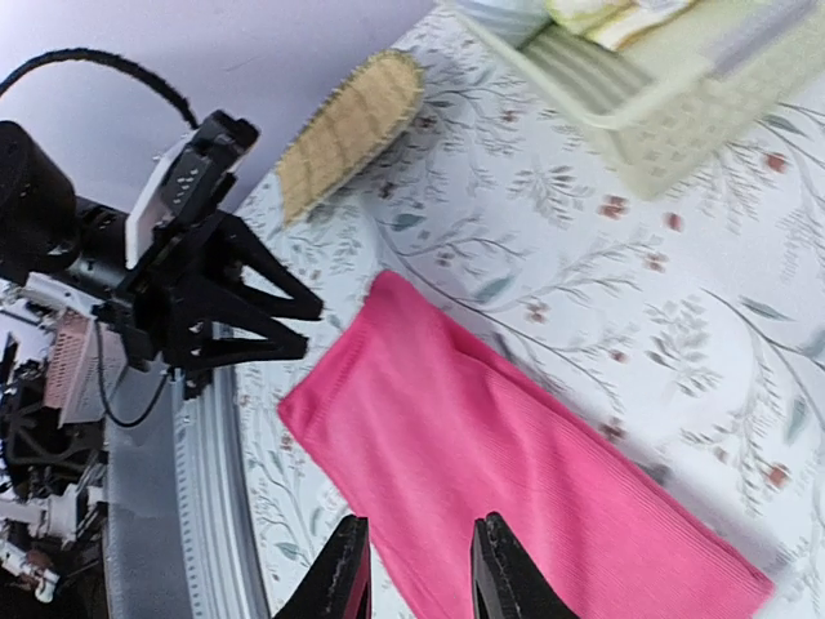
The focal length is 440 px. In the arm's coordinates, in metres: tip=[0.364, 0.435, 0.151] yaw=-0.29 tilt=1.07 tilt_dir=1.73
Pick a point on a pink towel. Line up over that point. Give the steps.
Pink towel: pixel (431, 432)
Spot straight below the gripper: (587, 509)
Offset right in the image ~ -0.091 m
Offset up in the image ~ 0.054 m
Image right, in the arm's axes = (cos(yaw), sin(yaw)) = (cos(-0.29), sin(-0.29)) = (0.958, -0.286)
Image up, in the arm's axes = (-sin(yaw), cos(yaw)) = (0.286, 0.958)
Move = offset right * image right + offset up * image up = -0.091 * (0.958, -0.286) + 0.054 * (0.286, 0.958) = (-0.072, 0.078) m
Target = tip + move = (0.364, 0.435) + (-0.072, 0.078) = (0.292, 0.513) m
Distance to move = sqrt((-0.072)**2 + 0.078**2) = 0.106 m
Already lined up (within 0.02 m)? 0.106 >= 0.02, so no
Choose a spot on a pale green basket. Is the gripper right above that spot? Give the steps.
Pale green basket: pixel (660, 103)
Spot straight below the gripper: (587, 509)
Offset right in the image ~ 0.089 m
Offset up in the image ~ 0.147 m
Image right, in the arm's axes = (cos(yaw), sin(yaw)) = (cos(-0.29), sin(-0.29)) = (0.958, -0.286)
Image up, in the arm's axes = (-sin(yaw), cos(yaw)) = (0.286, 0.958)
Move = offset right * image right + offset up * image up = 0.089 * (0.958, -0.286) + 0.147 * (0.286, 0.958) = (0.127, 0.115) m
Target = tip + move = (0.364, 0.435) + (0.127, 0.115) = (0.491, 0.550) m
Distance to move = sqrt(0.127**2 + 0.115**2) = 0.171 m
Lined up (within 0.02 m)? 0.171 >= 0.02, so no
